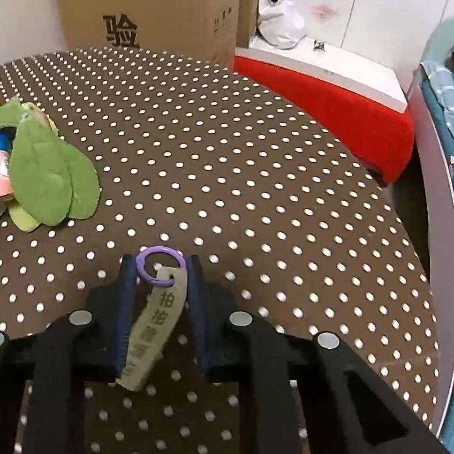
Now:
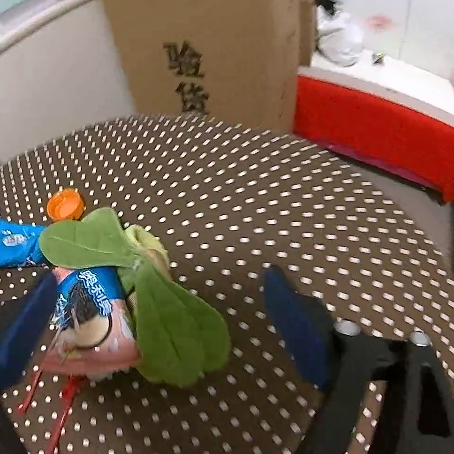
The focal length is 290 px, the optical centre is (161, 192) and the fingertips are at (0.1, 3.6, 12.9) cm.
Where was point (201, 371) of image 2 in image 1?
[69, 214]
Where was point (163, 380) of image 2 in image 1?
[33, 223]
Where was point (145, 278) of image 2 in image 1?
[26, 124]
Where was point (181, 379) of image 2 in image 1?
[49, 219]
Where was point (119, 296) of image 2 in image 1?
[6, 149]
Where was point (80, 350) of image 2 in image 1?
out of view
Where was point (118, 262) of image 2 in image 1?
[10, 123]
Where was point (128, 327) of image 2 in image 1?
[5, 166]
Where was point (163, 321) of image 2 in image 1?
[34, 155]
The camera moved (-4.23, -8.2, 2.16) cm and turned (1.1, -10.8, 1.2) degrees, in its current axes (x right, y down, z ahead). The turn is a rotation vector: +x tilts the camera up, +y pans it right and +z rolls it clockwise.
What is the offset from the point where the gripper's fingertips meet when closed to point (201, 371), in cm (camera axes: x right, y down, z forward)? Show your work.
Match in image 1: (69, 214)
Lens distortion: too large to triangulate
Depth ≈ 13.1 cm
Right of the camera ≈ 2.2 cm
Down from the camera ≈ 9.4 cm
From the fingertips = (right, down, depth) − fingertips = (2.2, 9.4, 13.1) − (0.1, 3.6, 12.9) = (2.1, 5.8, 0.2) cm
Between the fingers? no
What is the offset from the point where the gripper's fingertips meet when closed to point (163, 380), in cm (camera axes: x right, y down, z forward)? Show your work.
Match in image 1: (33, 223)
Lens distortion: too large to triangulate
Depth ≈ 12.6 cm
Right of the camera ≈ 0.1 cm
Down from the camera ≈ 9.7 cm
From the fingertips = (right, down, depth) − fingertips = (0.1, 9.7, 12.6) − (0.1, 3.6, 12.9) = (0.0, 6.1, -0.3) cm
Between the fingers? no
